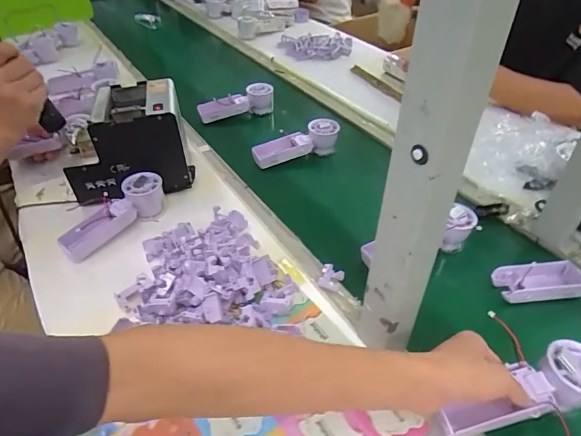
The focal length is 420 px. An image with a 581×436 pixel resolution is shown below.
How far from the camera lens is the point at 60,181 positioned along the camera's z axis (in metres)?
0.726

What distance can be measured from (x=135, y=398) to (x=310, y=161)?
0.600 meters

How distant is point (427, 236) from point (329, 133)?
484mm

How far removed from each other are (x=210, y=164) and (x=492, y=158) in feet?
1.621

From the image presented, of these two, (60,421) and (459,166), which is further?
(459,166)

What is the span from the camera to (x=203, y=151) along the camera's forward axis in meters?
0.812

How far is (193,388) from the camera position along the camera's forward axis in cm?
30.2

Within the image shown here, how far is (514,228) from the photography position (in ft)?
2.152

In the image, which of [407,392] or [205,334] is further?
[407,392]

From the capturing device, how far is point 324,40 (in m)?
1.209

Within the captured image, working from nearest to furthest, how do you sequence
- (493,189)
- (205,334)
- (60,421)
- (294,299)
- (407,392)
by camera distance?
1. (60,421)
2. (205,334)
3. (407,392)
4. (294,299)
5. (493,189)

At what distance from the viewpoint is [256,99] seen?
928 millimetres

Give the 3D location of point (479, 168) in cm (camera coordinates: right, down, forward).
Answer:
(31.8, -8.4, 71.2)

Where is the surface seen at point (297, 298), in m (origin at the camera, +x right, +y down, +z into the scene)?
(0.008, 0.100, 0.515)

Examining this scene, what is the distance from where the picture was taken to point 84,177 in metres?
0.650

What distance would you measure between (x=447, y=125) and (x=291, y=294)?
29.8 cm

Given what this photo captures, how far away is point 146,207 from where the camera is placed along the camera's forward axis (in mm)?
630

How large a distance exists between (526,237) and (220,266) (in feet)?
1.535

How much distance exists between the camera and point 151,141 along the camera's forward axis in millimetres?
610

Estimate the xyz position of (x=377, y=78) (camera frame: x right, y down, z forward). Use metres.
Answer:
(0.219, -0.352, 1.062)

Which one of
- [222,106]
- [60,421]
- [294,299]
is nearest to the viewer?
[60,421]

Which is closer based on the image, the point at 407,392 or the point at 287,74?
the point at 407,392

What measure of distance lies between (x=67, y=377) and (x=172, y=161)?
44.0cm
